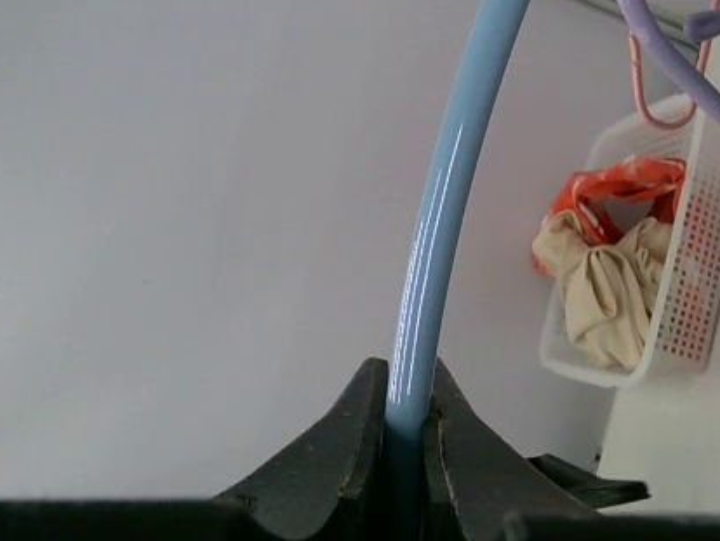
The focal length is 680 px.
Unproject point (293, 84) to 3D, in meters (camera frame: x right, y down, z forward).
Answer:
(-0.087, -0.248, 0.917)

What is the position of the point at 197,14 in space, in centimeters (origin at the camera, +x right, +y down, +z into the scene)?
(-20.9, -33.1, 89.8)

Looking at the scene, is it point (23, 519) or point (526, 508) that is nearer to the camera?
point (23, 519)

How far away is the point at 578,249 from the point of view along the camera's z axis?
2.571 feet

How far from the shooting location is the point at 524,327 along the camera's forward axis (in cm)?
97.7

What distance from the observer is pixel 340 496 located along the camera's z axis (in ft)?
0.243

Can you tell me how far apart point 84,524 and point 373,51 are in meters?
0.950

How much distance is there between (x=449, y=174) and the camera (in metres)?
0.099

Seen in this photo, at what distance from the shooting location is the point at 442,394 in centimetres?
11.2

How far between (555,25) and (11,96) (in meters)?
0.734

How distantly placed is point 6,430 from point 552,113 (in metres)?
0.840

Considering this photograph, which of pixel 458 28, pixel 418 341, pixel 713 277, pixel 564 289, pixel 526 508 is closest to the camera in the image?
pixel 526 508

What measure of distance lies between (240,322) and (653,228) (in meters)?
0.528

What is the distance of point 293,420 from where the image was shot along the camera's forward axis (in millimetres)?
926

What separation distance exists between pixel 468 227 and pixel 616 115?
0.942ft

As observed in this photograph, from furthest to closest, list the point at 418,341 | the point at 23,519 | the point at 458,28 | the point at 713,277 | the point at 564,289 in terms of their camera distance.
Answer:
the point at 458,28, the point at 564,289, the point at 713,277, the point at 418,341, the point at 23,519

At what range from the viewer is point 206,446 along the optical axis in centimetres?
91.0

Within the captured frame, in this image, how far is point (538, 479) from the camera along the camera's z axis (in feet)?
0.255

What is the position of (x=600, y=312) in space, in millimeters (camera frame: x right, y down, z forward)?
(265, 46, 728)

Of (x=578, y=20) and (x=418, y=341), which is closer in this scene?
(x=418, y=341)

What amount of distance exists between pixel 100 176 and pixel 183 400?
0.999 ft

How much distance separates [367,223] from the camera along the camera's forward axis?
36.82 inches

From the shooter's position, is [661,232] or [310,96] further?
[310,96]
